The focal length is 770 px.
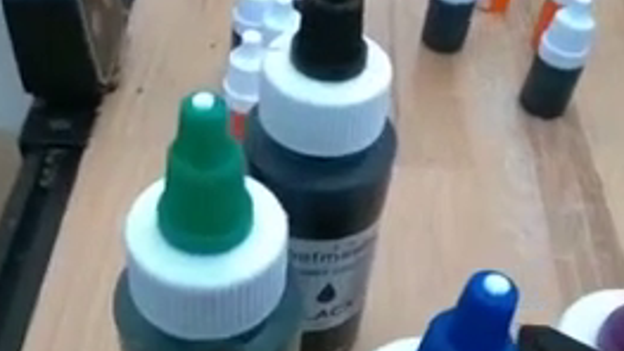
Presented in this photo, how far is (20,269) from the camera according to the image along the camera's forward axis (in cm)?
24.0

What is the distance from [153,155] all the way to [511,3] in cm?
18.5

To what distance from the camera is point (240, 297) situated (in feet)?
0.406

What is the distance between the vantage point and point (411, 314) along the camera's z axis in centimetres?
23.5

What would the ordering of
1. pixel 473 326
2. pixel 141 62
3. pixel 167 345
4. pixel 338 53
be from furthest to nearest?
pixel 141 62 → pixel 338 53 → pixel 167 345 → pixel 473 326

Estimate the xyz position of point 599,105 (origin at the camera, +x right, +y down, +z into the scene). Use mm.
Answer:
(115, -28, 313)

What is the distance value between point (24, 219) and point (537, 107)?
193 mm

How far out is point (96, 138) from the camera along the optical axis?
279 mm

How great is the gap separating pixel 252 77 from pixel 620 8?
20.3cm

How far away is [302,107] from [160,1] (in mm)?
208

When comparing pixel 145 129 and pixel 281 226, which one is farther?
pixel 145 129

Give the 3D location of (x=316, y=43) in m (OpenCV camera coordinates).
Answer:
(0.001, -0.025, 0.151)

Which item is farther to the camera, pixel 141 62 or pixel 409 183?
pixel 141 62

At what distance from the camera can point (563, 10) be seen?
28.2 centimetres

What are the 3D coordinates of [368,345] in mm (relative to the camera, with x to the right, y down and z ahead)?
(17, 50, 226)

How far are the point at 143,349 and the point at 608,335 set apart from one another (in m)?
0.075

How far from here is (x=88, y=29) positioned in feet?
0.874

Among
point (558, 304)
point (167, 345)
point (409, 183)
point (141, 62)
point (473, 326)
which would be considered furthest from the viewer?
point (141, 62)

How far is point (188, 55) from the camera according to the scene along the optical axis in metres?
0.316

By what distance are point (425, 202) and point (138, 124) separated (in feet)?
0.355

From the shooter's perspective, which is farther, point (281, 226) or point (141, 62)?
point (141, 62)

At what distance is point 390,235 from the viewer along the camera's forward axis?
0.256 meters

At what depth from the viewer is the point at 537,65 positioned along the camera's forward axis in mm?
294
